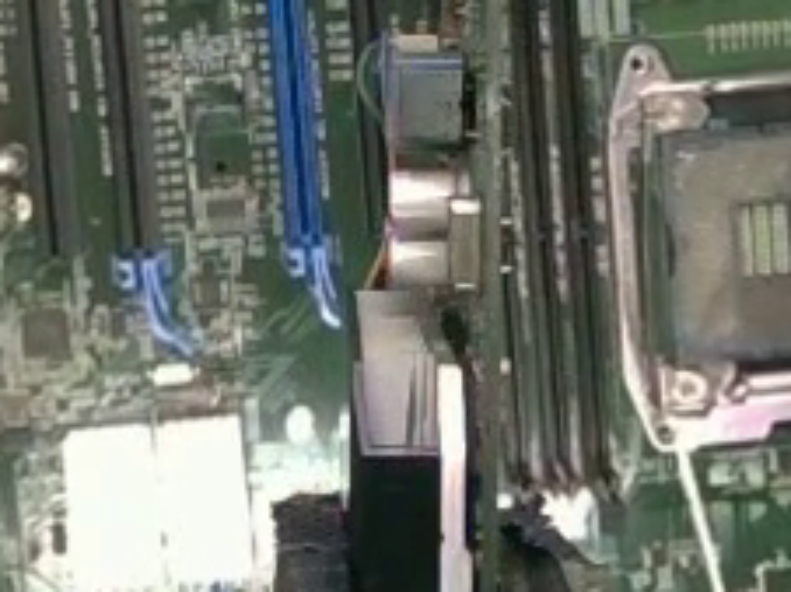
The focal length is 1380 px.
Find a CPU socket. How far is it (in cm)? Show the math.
Position in the image: (761, 201)
Edges: (749, 80), (777, 426)
Span in pixels = sqrt((777 - 749)^2 + (426 - 80)^2) = 347 px
Actual span: about 8.6 cm
Distance = focal length * actual span / span in pixels = 1380 * 8.6 / 347 = 34.2 cm
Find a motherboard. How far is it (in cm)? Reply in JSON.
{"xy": [740, 1], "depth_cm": 34.7}
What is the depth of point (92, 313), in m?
0.345
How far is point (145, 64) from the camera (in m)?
0.343
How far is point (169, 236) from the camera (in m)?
0.345
